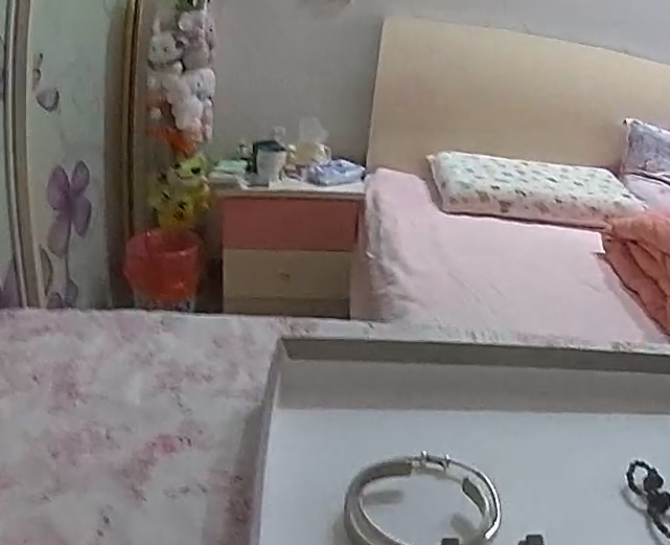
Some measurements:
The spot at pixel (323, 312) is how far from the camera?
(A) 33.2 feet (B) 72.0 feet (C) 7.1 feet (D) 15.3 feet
C
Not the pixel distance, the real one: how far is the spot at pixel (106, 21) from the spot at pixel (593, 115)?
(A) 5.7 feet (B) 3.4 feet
A
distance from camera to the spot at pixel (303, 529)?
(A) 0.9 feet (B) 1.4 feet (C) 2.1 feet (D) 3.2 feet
A
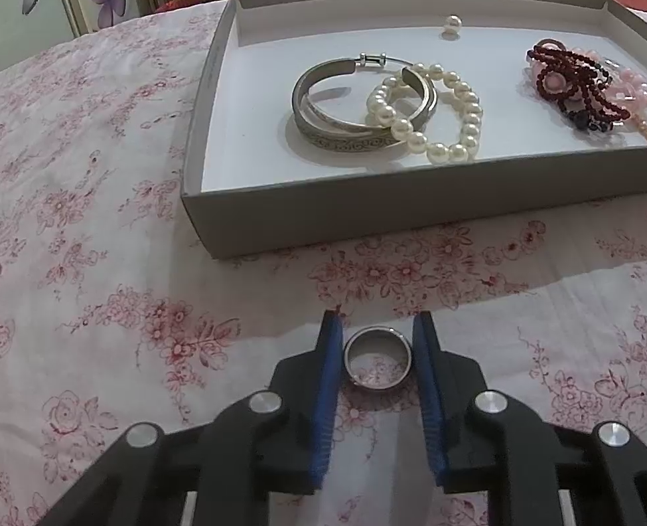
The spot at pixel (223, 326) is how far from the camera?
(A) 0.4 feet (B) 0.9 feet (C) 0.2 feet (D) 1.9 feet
A
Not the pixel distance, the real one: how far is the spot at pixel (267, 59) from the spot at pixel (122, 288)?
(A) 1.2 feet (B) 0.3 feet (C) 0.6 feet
C
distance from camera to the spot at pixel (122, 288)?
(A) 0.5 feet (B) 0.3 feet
A
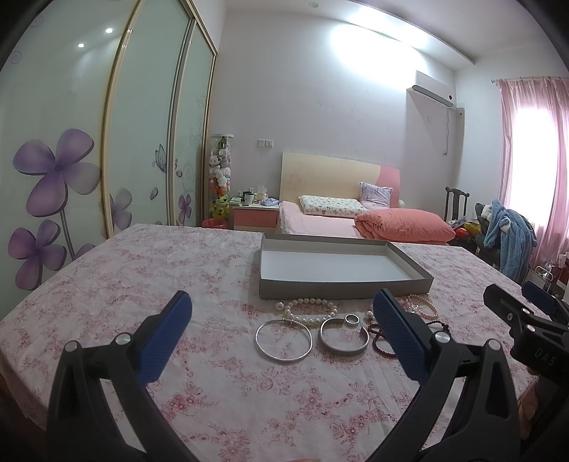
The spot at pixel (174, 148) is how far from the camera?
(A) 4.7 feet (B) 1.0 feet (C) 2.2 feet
A
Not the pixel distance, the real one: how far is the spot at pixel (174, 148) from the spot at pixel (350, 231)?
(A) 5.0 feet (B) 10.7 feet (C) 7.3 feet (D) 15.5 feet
A
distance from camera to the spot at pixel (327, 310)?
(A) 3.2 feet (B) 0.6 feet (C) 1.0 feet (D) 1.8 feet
C
